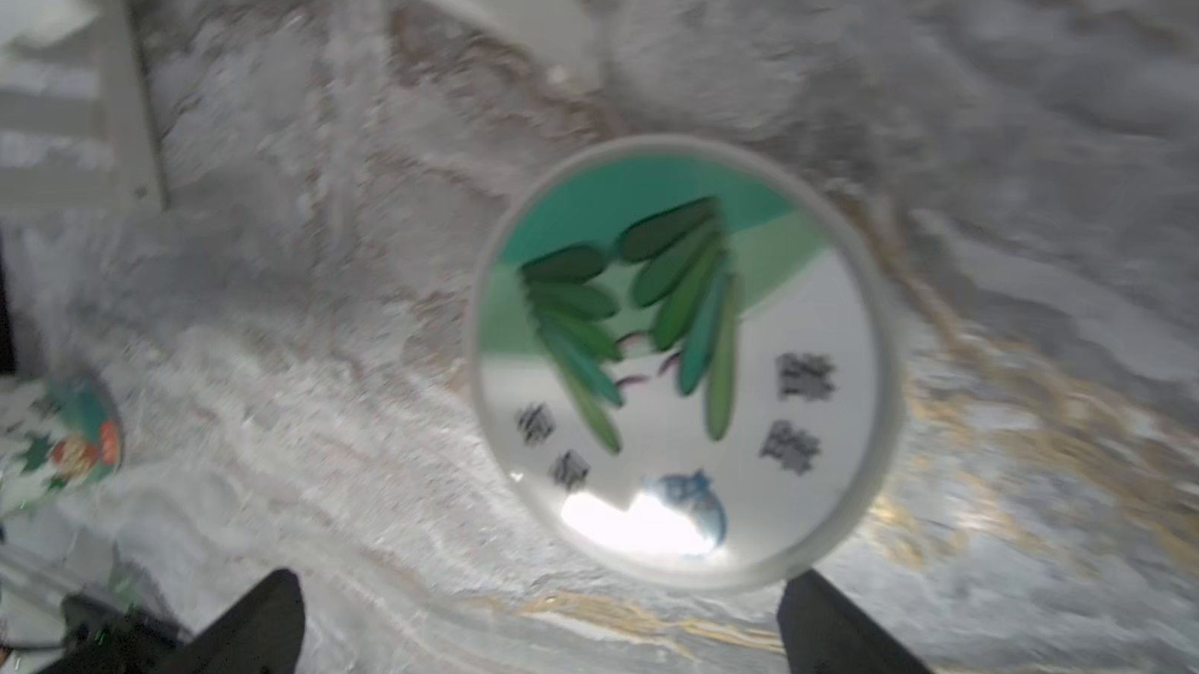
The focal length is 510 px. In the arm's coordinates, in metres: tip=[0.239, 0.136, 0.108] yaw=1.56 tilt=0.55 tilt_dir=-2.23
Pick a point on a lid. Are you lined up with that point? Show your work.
Lid: pixel (687, 376)
Spot straight below the gripper: (673, 420)
Error right in the picture ≈ 0.016 m
Error up in the picture ≈ 0.032 m
Picture right, in the arm's axes = (cos(yaw), sin(yaw)) = (cos(1.56), sin(1.56)) = (0.011, 1.000)
Picture up, in the arm's axes = (-sin(yaw), cos(yaw)) = (-1.000, 0.011)
Move = error right × picture right + error up × picture up = 0.016 × (0.011, 1.000) + 0.032 × (-1.000, 0.011) = (-0.032, 0.016) m
New position = tip + move = (0.239, 0.136) + (-0.032, 0.016) = (0.207, 0.152) m
Distance to move = √((-0.032)² + 0.016²) = 0.036 m
Lined up (within 0.02 m)? 0.036 ≥ 0.02, so no
